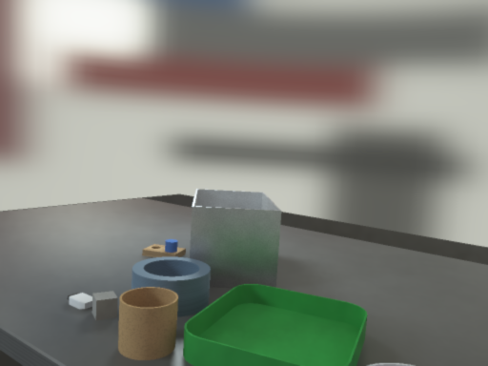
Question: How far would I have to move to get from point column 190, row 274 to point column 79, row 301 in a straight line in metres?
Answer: 0.15

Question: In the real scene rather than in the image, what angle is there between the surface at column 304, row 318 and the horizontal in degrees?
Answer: 1

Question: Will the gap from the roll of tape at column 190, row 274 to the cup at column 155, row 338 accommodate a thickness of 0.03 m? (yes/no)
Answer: Yes.

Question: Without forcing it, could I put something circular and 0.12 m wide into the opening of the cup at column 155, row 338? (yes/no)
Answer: No.

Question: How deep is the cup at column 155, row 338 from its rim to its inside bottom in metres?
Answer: 0.05

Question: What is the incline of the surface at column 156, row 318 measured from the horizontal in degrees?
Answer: 90

